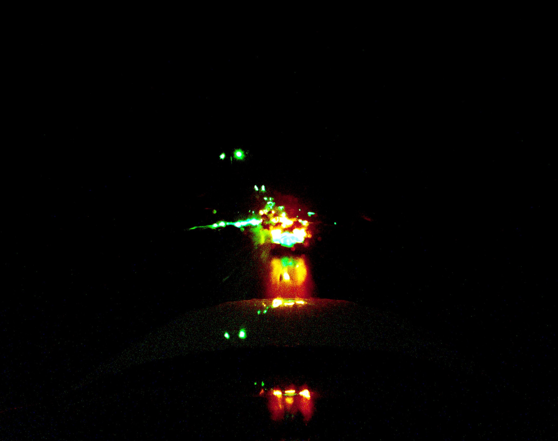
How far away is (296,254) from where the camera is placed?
9443 mm

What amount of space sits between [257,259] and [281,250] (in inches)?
90.3

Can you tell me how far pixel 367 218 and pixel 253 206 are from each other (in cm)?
3700

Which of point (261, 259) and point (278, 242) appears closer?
point (261, 259)

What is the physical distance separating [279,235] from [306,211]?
149 ft

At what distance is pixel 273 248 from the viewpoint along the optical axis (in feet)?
32.8

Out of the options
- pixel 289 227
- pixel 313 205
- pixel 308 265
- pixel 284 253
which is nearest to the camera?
pixel 308 265

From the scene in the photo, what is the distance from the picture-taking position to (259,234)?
2265 inches

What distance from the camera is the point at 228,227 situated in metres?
24.1

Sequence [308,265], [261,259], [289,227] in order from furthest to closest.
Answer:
1. [289,227]
2. [261,259]
3. [308,265]

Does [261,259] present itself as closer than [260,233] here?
Yes

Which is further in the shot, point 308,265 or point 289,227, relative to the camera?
point 289,227

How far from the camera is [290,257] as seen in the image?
27.2 feet

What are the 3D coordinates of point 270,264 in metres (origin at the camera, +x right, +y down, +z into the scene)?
(-0.41, 1.49, 6.99)

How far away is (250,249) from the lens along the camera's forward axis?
10.4 m

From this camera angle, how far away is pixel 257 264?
7141mm

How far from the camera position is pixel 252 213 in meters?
57.6

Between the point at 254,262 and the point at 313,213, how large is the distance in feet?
159

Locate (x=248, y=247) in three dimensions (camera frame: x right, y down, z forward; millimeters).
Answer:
(-1900, 1500, 11454)

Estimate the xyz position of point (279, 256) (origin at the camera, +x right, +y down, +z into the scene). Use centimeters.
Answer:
(-13, 148, 848)

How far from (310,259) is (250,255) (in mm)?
2758

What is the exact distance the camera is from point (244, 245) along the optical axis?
12.2 m

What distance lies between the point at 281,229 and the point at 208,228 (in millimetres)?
10830
